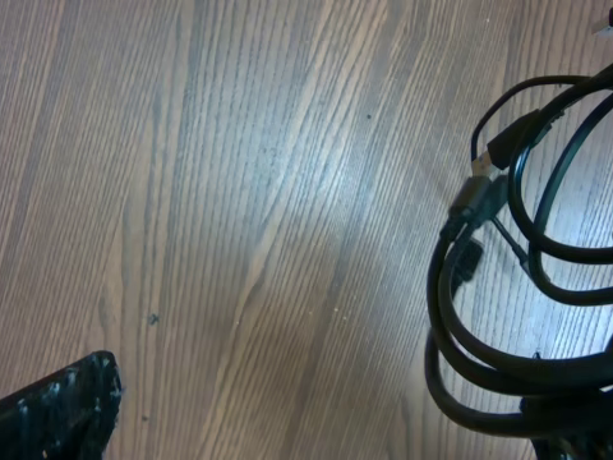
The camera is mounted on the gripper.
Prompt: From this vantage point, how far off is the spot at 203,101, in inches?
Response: roughly 14.4 in

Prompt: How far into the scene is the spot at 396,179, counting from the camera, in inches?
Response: roughly 14.3 in

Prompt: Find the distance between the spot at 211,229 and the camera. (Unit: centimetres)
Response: roughly 36.9 cm

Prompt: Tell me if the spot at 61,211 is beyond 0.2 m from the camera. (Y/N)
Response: Y

